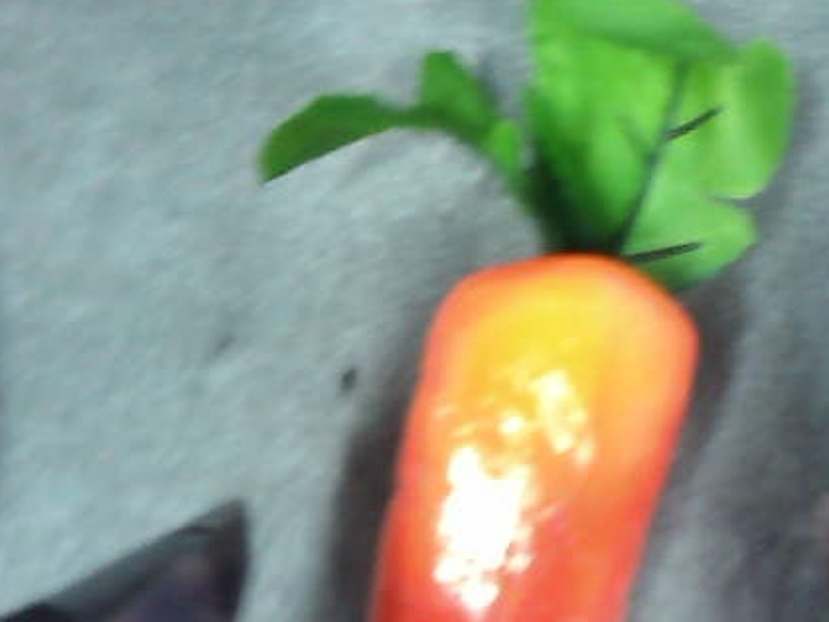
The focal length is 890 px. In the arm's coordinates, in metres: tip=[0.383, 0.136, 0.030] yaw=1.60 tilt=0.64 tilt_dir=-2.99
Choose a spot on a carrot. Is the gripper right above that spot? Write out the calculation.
Carrot: pixel (529, 512)
Where the gripper would land: (540, 522)
Gap right in the picture ≈ 0.000 m
Gap up in the picture ≈ 0.000 m
Picture right, in the arm's axes = (cos(yaw), sin(yaw)) = (cos(1.60), sin(1.60)) = (-0.029, 1.000)
Picture up, in the arm's axes = (-sin(yaw), cos(yaw)) = (-1.000, -0.029)
Move = gap right × picture right + gap up × picture up = 0.000 × (-0.029, 1.000) + 0.000 × (-1.000, -0.029) = (0.000, 0.000) m
Target = tip + move = (0.383, 0.136) + (0.000, 0.000) = (0.383, 0.136) m
Length of the move = √(0.000² + 0.000²) = 0.000 m
Lined up (within 0.02 m)? 0.000 < 0.02, so yes
